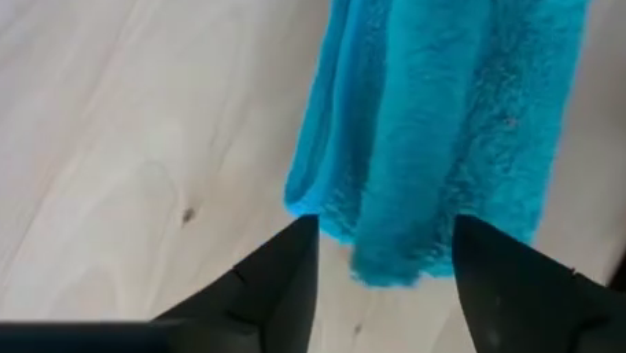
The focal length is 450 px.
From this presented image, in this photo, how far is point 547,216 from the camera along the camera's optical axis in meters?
0.150

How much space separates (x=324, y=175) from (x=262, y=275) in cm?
5.4

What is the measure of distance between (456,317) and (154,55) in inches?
5.32

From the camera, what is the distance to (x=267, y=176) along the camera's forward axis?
14.9 centimetres

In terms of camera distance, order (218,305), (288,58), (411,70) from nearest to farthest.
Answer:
(218,305), (411,70), (288,58)

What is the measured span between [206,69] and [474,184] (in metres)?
0.091

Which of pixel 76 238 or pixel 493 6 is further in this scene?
pixel 76 238

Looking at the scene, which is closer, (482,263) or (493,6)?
(482,263)

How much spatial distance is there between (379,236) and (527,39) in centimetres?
6.6

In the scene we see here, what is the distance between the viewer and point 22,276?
0.507ft

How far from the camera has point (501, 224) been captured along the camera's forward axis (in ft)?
0.383

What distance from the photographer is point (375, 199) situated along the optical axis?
11.5 centimetres

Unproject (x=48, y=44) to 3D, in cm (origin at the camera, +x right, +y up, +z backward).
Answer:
(-8.4, 4.2, -14.6)

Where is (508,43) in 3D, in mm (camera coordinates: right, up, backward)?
(52, 36, -114)

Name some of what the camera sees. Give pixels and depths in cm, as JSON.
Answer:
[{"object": "teal towel", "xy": [452, 92], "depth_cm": 11.2}]

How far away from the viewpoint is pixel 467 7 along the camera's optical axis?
11.1 cm

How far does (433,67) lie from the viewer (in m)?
0.112

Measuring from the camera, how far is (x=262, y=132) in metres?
0.148
